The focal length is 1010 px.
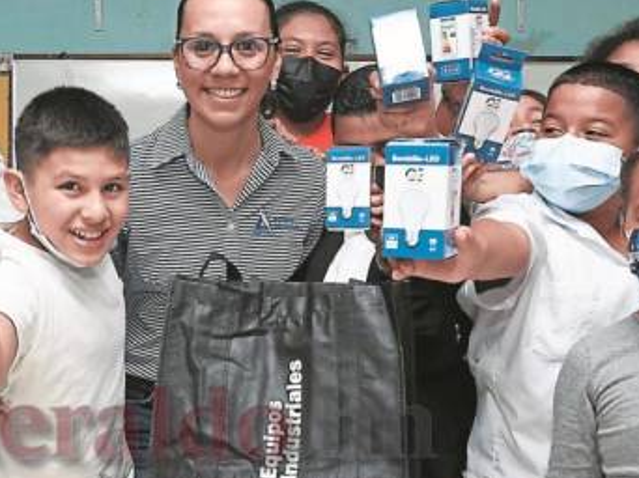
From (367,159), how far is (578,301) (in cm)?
45

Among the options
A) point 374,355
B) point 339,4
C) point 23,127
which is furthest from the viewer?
point 339,4

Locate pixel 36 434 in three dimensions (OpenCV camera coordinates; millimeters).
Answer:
(-465, 321, 1618)

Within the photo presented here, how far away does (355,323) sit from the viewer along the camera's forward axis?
1452mm

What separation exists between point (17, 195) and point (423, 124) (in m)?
0.76

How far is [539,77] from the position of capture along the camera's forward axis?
14.9 feet

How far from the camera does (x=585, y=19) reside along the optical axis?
15.2 ft

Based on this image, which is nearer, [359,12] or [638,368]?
[638,368]

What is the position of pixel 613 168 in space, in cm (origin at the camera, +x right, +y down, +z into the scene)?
(52, -12, 188)

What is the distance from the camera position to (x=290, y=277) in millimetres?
2028

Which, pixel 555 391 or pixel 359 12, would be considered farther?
pixel 359 12

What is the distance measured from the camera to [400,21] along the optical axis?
1774 mm

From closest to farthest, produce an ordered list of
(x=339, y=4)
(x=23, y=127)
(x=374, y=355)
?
(x=374, y=355) < (x=23, y=127) < (x=339, y=4)

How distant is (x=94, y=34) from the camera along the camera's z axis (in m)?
4.44

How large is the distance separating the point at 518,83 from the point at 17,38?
124 inches

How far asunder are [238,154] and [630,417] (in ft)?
3.08

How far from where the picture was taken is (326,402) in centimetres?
142

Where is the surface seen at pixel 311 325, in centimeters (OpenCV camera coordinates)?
(-1, 13, 146)

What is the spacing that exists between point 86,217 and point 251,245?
1.37 feet

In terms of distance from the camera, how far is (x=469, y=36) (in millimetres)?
1865

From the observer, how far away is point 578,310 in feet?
5.80

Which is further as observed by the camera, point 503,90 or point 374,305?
point 503,90

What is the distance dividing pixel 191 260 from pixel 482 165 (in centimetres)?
58
